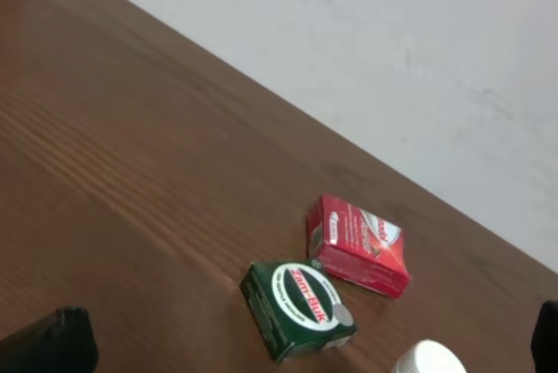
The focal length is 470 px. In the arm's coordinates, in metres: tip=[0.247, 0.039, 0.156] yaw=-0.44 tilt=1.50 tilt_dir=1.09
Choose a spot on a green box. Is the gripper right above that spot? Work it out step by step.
Green box: at (304, 319)
Spot straight below the gripper: below the picture
Offset right in the picture ≈ 0.081 m
Offset up in the picture ≈ 0.141 m
Picture right, in the arm's axes = (cos(yaw), sin(yaw)) = (cos(-0.44), sin(-0.44)) = (0.905, -0.426)
Picture up, in the arm's axes = (-sin(yaw), cos(yaw)) = (0.426, 0.905)
Move = offset right * picture right + offset up * picture up = 0.081 * (0.905, -0.426) + 0.141 * (0.426, 0.905) = (0.133, 0.093) m
Target = tip + move = (0.247, 0.039) + (0.133, 0.093) = (0.380, 0.132) m
Length of the move = sqrt(0.133^2 + 0.093^2) = 0.162 m
Lined up (within 0.02 m)? 0.162 >= 0.02, so no
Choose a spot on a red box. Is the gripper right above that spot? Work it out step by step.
Red box: at (354, 240)
Spot straight below the gripper: below the picture
Offset right in the picture ≈ 0.122 m
Offset up in the picture ≈ 0.232 m
Picture right, in the arm's axes = (cos(yaw), sin(yaw)) = (cos(-0.44), sin(-0.44)) = (0.905, -0.426)
Picture up, in the arm's axes = (-sin(yaw), cos(yaw)) = (0.426, 0.905)
Move = offset right * picture right + offset up * picture up = 0.122 * (0.905, -0.426) + 0.232 * (0.426, 0.905) = (0.209, 0.158) m
Target = tip + move = (0.247, 0.039) + (0.209, 0.158) = (0.456, 0.197) m
Length of the move = sqrt(0.209^2 + 0.158^2) = 0.262 m
Lined up (within 0.02 m)? 0.262 >= 0.02, so no
